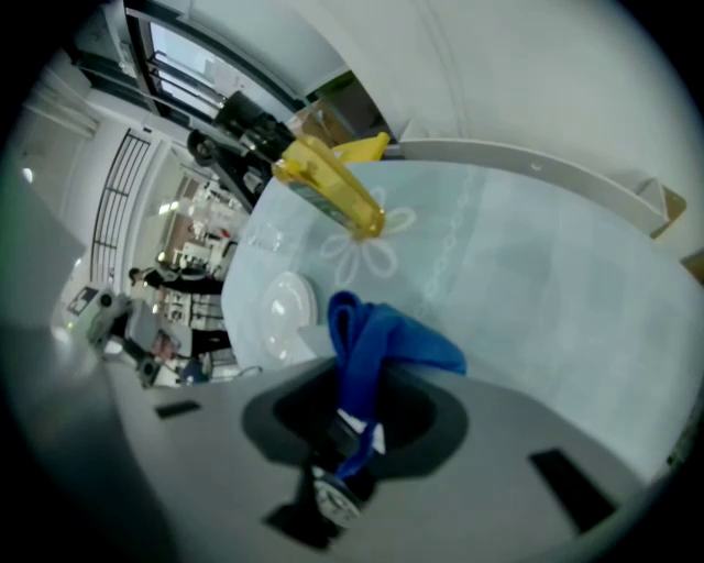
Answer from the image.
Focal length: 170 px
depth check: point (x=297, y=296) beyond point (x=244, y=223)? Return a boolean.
false

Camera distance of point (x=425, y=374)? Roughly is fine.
The camera is 7 centimetres from point (x=425, y=374).

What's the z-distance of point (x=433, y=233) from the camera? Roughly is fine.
Looks like 18 centimetres.

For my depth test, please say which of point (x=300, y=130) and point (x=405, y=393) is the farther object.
Point (x=300, y=130) is the farther one.

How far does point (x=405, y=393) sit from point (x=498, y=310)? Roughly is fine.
Looks like 12 centimetres.

